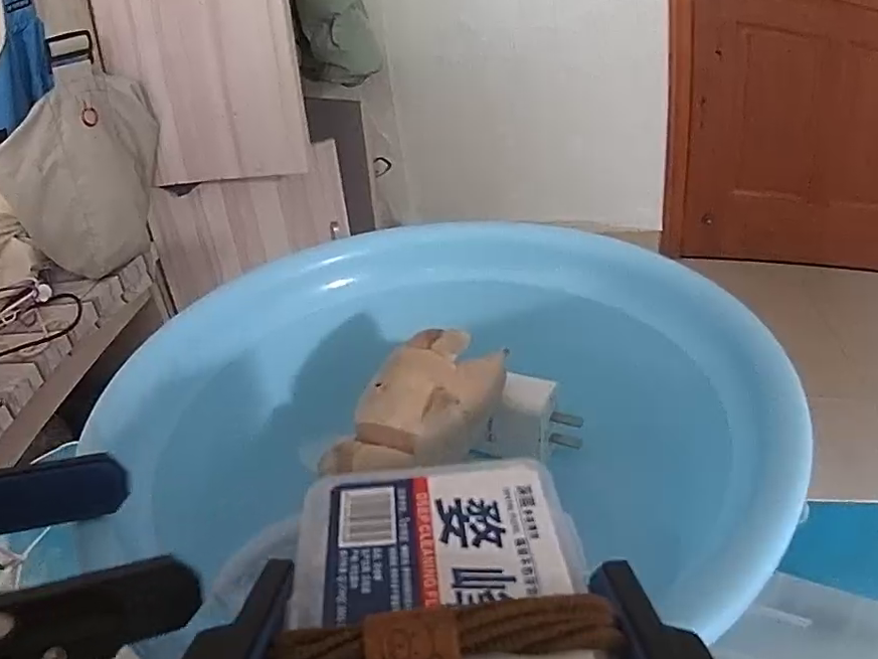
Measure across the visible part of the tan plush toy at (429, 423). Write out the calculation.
Physical span ~ 4.7 cm
Edges: (369, 385), (471, 449)
Apparent span = sqrt((471 - 369)**2 + (449 - 385)**2) = 120 px
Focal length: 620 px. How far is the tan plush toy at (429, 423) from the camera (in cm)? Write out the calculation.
Distance = focal length * physical span / apparent span = 620 * 4.7 / 120 = 24.3 cm
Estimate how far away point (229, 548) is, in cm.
22.6
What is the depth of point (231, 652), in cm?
8.4
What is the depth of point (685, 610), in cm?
12.1
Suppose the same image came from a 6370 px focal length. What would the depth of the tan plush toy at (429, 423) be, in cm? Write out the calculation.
Distance = focal length * physical span / apparent span = 6370 * 4.7 / 120 = 249.5 cm
